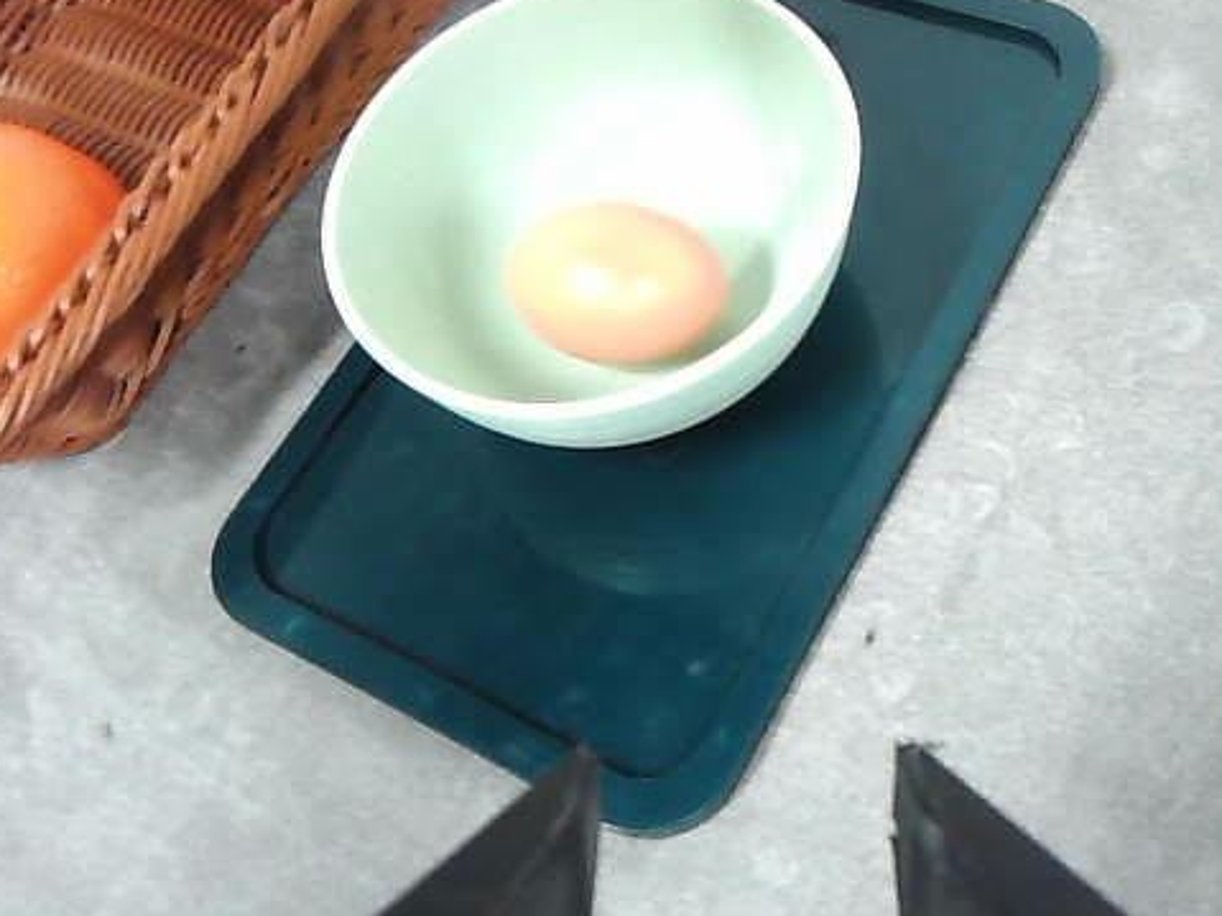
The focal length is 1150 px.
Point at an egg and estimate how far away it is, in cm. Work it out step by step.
Location: (613, 281)
Opposite edges: (506, 283), (725, 283)
Size in the image = 725 - 506 = 219 px
Real size ≈ 6.0 cm
Depth = focal length · real size / size in the image = 1150 · 6.0 / 219 = 31.5 cm
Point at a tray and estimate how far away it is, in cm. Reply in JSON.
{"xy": [542, 600], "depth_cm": 30.3}
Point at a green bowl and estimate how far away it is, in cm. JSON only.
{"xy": [664, 90], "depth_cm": 32.2}
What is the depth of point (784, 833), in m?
0.272
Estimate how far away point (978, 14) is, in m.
0.350
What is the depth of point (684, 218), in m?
0.333
